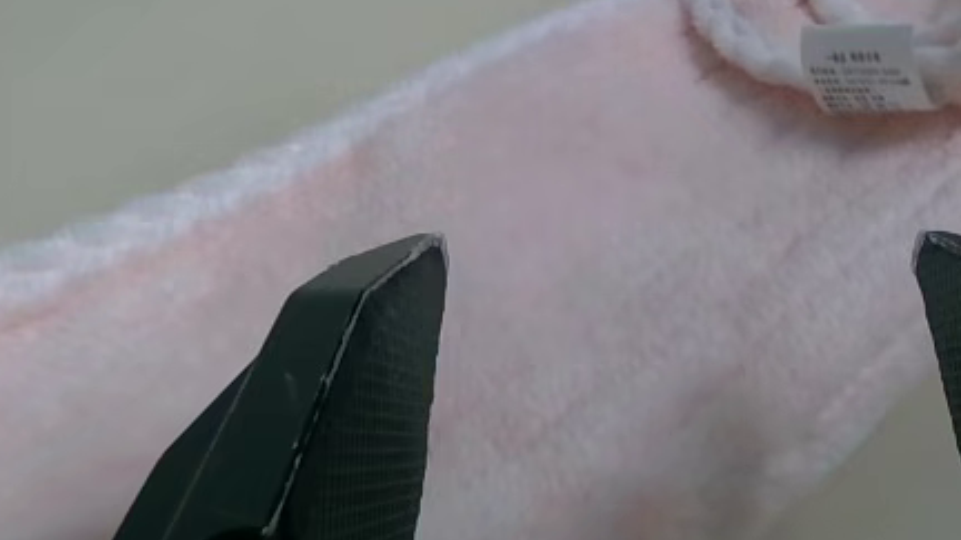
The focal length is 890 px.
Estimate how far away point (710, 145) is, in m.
0.175
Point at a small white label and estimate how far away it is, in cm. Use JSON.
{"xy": [868, 67], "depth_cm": 16.4}
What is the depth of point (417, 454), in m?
0.094
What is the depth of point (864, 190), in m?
0.164
